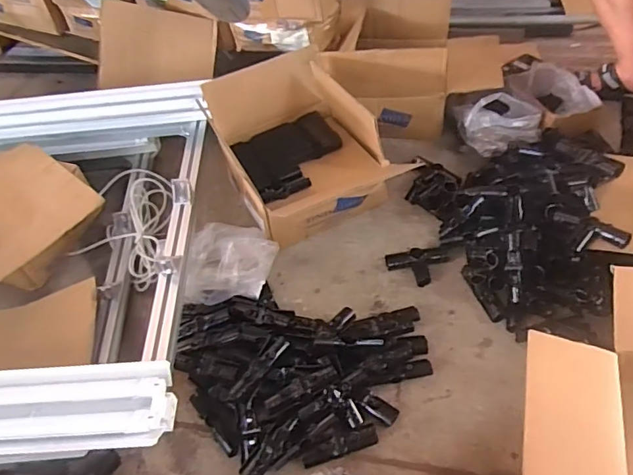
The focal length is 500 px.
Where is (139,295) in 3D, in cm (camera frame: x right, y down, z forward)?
(-39.1, 12.8, 110.0)

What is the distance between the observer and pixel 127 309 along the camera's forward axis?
1066 mm

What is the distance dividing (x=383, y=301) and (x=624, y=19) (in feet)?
3.311

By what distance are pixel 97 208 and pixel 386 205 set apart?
0.685 m

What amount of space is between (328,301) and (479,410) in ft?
1.173

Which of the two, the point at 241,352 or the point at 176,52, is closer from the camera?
the point at 241,352

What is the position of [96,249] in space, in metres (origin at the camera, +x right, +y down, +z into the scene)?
(-0.527, 0.028, 1.191)

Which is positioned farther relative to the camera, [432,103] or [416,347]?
[432,103]

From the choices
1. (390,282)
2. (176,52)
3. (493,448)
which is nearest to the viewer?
(493,448)

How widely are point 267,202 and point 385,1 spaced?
0.711 meters

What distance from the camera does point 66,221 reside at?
3.598 ft

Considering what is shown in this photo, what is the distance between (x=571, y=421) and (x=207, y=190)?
904 millimetres

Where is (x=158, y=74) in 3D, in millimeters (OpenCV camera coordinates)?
(-477, -493, 1498)

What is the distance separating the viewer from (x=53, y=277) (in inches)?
45.31

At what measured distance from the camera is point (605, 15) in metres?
1.332

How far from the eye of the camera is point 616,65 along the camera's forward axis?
4.369ft

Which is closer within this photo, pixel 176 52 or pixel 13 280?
pixel 13 280

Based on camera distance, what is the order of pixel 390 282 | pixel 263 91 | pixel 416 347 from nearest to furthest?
pixel 416 347 < pixel 390 282 < pixel 263 91

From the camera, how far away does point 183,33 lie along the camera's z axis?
149.4 cm

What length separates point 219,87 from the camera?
116.1 cm

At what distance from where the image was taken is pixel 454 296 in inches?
39.69

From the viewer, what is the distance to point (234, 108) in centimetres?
118.7

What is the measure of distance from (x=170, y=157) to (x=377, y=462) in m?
1.012
